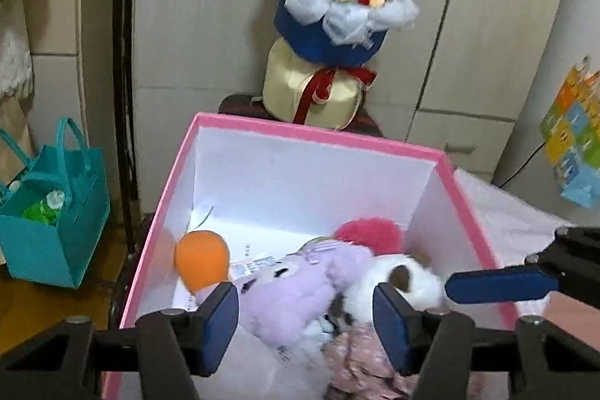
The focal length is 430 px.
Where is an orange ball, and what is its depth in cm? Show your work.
Pixel: (202, 260)
Edge pixels: (179, 277), (226, 244)
Span in pixels = √((226 - 179)² + (277 - 244)²) = 57 px
Physical span ≈ 4.2 cm
Depth = focal length · physical span / span in pixels = 430 · 4.2 / 57 = 31.7 cm
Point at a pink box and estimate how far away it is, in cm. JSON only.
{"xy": [314, 135], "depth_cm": 33.6}
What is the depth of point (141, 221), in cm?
115.2
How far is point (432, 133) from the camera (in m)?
1.139
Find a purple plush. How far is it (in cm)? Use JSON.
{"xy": [297, 286], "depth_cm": 23.9}
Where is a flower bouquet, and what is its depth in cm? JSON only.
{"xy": [337, 25], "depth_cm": 63.3}
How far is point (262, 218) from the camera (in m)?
0.381
